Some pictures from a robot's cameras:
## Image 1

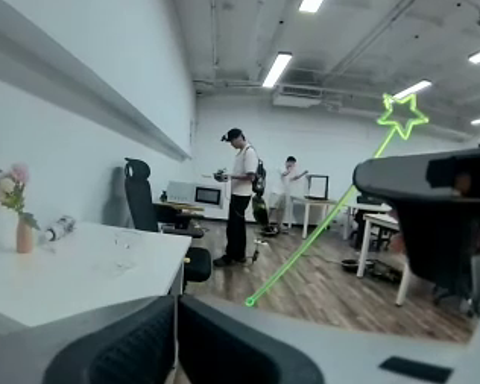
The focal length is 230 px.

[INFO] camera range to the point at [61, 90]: 77 cm
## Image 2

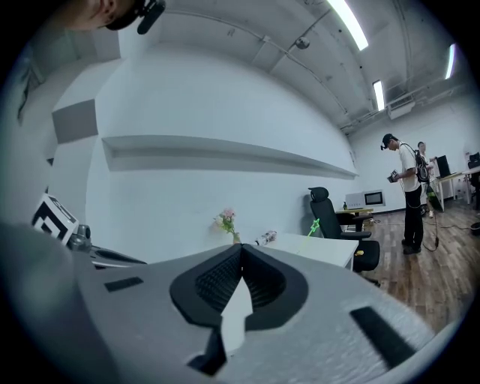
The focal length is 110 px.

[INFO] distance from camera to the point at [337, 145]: 208 cm
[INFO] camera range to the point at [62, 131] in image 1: 82 cm
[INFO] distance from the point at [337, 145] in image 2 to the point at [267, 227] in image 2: 272 cm
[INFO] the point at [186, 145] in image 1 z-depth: 405 cm
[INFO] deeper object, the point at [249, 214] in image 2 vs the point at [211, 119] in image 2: the point at [249, 214] in image 2
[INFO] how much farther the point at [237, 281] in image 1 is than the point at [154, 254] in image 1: 159 cm
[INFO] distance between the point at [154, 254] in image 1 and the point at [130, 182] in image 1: 77 cm
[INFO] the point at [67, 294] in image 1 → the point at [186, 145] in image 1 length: 387 cm
